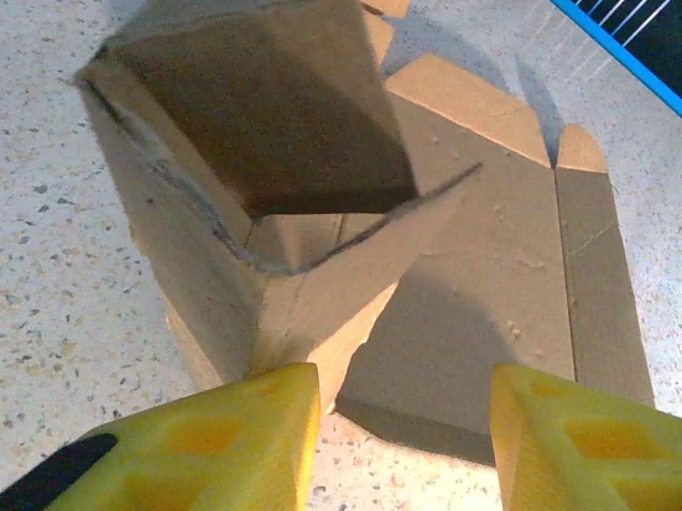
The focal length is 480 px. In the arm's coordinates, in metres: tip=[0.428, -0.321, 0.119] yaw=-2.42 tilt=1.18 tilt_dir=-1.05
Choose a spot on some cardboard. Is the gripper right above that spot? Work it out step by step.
Cardboard: at (240, 109)
Going straight down, the gripper lands at: (275, 476)
Error right in the image ≈ -0.042 m
Error up in the image ≈ 0.019 m
Image right, in the arm's axes = (cos(yaw), sin(yaw)) = (cos(-2.42), sin(-2.42)) = (-0.751, -0.661)
Image up, in the arm's axes = (-sin(yaw), cos(yaw)) = (0.661, -0.751)
Move = error right * image right + error up * image up = -0.042 * (-0.751, -0.661) + 0.019 * (0.661, -0.751) = (0.044, 0.013) m
Target = tip + move = (0.428, -0.321) + (0.044, 0.013) = (0.472, -0.308) m
Length of the move = sqrt(0.044^2 + 0.013^2) = 0.046 m
Lined up (within 0.02 m)? 0.046 >= 0.02, so no
